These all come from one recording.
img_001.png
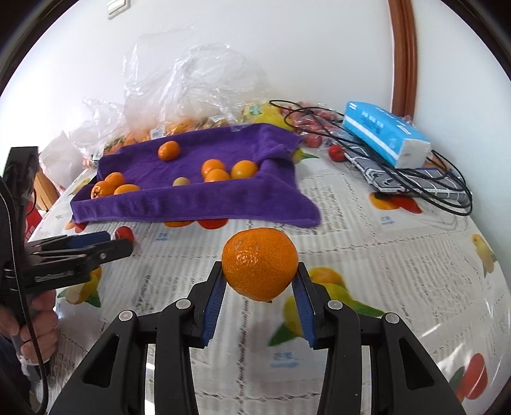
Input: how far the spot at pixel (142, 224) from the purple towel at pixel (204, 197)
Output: 9.4 cm
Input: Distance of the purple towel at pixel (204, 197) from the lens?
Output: 19.7 cm
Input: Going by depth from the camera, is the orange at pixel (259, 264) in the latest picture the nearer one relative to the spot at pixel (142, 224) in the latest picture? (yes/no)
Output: Yes
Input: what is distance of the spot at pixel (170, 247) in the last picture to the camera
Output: 18.4 cm
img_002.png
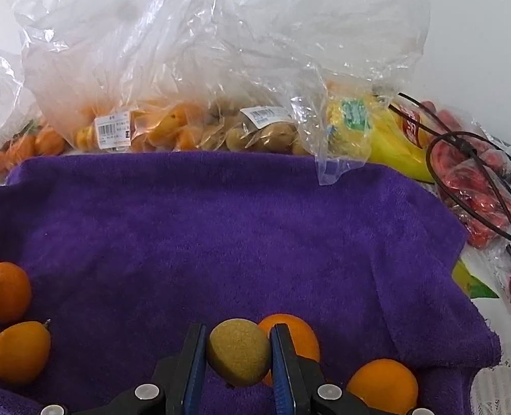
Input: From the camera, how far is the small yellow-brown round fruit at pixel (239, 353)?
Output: 9.6 cm
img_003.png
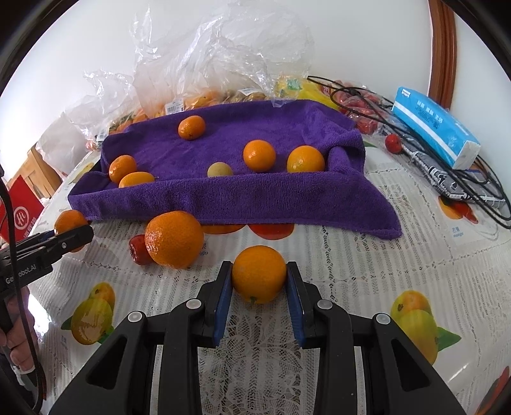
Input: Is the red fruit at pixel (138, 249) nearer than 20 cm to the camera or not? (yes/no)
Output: Yes
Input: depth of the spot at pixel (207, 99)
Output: 32.4 cm
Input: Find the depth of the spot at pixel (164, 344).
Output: 5.2 cm
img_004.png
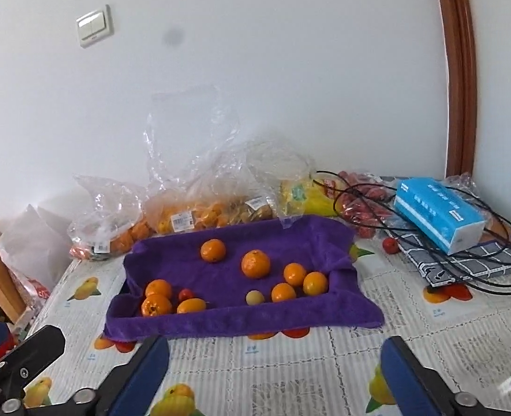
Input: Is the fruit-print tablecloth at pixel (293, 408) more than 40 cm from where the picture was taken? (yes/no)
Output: No
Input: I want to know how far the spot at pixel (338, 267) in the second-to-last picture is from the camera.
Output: 12.5 cm
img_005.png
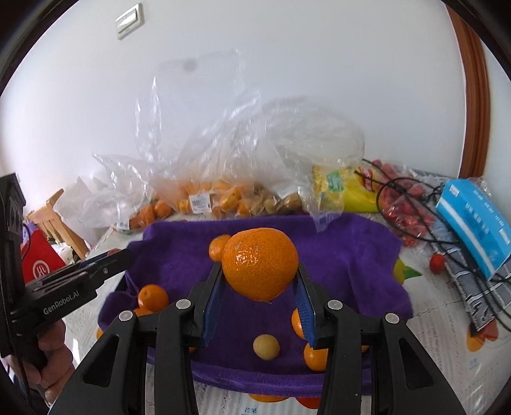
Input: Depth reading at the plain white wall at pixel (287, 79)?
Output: 30.2 cm
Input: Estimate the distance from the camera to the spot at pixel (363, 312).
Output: 15.2 cm
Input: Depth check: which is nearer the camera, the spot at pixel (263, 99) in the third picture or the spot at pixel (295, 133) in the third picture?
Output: The spot at pixel (295, 133) in the third picture
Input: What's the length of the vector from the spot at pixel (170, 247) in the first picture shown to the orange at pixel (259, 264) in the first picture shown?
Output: 12.9 cm
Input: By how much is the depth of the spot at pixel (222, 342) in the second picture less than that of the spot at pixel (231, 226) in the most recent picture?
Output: 18.7 cm
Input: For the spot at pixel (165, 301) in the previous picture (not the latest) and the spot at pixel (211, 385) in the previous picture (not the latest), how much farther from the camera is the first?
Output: 9.1 cm
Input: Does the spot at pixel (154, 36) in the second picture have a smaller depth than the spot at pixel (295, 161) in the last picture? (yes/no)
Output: Yes
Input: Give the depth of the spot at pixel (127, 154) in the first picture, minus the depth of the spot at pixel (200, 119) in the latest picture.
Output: 9.2 cm
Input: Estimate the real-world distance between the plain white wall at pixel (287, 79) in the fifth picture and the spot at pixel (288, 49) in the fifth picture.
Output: 6.4 cm
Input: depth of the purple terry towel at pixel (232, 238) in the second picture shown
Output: 21.0 cm
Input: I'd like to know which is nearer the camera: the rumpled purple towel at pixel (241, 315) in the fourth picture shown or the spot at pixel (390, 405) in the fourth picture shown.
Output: The spot at pixel (390, 405) in the fourth picture shown
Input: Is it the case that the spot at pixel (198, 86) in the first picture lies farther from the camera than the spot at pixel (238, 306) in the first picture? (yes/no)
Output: Yes
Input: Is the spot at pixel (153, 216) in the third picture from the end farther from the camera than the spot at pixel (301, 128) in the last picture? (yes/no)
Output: No
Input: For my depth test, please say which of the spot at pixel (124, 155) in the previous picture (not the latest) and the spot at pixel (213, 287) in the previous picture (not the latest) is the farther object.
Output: The spot at pixel (124, 155) in the previous picture (not the latest)
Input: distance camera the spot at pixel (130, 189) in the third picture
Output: 14.9 cm
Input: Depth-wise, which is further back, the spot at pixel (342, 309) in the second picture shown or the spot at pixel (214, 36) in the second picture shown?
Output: The spot at pixel (214, 36) in the second picture shown
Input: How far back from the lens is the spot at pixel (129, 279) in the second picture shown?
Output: 18.2 cm
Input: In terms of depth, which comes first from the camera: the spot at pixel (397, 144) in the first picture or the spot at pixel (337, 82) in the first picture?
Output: The spot at pixel (397, 144) in the first picture
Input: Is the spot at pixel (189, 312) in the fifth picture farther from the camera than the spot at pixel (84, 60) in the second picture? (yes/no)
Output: No
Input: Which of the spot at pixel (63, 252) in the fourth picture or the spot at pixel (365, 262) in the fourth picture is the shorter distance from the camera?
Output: The spot at pixel (365, 262) in the fourth picture
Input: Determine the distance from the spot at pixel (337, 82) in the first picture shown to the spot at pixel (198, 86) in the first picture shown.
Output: 35.9 cm
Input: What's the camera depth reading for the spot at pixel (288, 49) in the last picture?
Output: 26.3 cm
